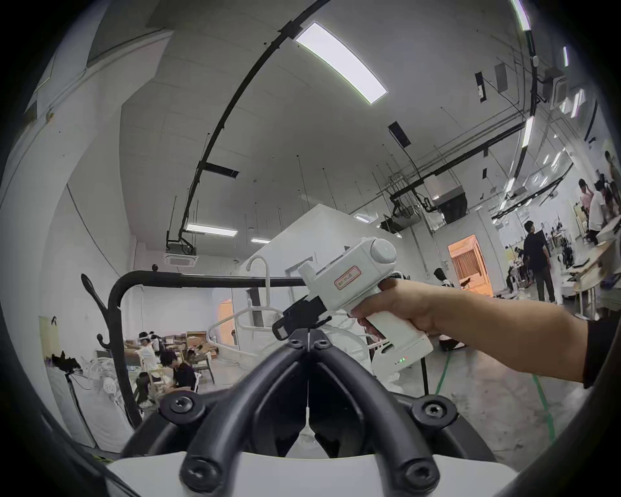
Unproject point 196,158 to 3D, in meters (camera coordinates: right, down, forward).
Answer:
(-2.875, -2.303, 3.699)

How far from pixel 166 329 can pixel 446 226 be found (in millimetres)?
11122

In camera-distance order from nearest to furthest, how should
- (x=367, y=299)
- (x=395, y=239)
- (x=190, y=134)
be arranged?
(x=367, y=299) → (x=190, y=134) → (x=395, y=239)

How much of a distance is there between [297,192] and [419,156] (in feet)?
13.89

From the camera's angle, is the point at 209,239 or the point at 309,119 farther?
the point at 209,239

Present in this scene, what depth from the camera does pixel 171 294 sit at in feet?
20.20

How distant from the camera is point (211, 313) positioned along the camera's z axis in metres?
6.90

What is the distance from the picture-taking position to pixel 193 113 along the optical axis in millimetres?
2649

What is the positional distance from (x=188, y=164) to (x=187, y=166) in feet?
0.21

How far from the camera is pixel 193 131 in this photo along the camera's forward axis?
303.6cm

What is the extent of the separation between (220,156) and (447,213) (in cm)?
683.8

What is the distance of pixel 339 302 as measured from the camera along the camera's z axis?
0.772 ft

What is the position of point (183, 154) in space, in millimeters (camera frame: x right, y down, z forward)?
(-3141, -2356, 3452)

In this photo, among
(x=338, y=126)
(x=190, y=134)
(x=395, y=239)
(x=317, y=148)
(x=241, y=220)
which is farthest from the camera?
(x=241, y=220)

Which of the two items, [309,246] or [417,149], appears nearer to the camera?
[309,246]

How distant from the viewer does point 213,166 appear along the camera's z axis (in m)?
4.19

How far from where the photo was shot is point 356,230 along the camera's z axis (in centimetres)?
367.7

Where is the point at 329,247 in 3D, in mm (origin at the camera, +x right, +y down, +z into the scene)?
(302, -31, 2871)

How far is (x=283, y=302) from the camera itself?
3.59m

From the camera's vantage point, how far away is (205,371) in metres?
3.35

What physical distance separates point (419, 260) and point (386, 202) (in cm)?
230.0

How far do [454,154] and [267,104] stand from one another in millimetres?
5700

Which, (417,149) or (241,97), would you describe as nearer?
(241,97)
